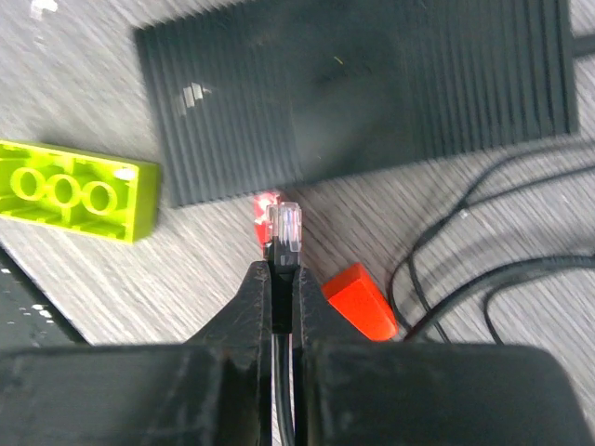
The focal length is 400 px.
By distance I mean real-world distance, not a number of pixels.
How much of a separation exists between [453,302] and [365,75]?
9.7cm

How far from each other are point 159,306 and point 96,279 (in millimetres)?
33

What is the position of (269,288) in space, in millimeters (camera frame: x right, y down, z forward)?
(-8, 19, 117)

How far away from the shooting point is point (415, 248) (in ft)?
0.535

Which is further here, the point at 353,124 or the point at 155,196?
the point at 155,196

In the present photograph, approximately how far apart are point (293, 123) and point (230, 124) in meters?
0.022

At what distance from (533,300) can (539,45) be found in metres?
0.096

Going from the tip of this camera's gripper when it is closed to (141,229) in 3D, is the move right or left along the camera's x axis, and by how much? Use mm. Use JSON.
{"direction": "left", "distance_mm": 60}

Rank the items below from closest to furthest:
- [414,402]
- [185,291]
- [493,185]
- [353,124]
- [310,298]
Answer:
[414,402], [310,298], [353,124], [493,185], [185,291]

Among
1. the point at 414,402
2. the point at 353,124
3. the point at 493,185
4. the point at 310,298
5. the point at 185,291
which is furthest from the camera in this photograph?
the point at 185,291

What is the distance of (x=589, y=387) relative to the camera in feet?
0.535

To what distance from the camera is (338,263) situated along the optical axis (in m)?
0.170

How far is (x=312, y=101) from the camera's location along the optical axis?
0.445ft

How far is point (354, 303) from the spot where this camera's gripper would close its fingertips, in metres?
0.030

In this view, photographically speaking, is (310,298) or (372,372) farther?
(310,298)

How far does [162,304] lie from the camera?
0.185 meters

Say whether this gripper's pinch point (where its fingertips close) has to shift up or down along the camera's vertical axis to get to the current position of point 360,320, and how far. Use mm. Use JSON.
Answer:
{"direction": "down", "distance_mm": 18}

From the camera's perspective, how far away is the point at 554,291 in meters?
0.159

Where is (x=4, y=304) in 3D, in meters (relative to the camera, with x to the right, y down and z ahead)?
(-0.146, 0.041, 0.197)

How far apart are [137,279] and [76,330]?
4.4 cm

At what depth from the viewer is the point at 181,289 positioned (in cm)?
18.3

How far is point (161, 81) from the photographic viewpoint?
141 millimetres

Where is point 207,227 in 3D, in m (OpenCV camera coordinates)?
(-0.039, 0.002, 0.176)

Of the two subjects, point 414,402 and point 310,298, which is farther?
point 310,298

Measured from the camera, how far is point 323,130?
0.137 metres

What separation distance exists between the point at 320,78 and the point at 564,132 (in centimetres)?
8.0

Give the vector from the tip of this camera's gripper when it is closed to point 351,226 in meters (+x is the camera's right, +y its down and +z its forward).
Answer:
(0.027, -0.019, 0.017)
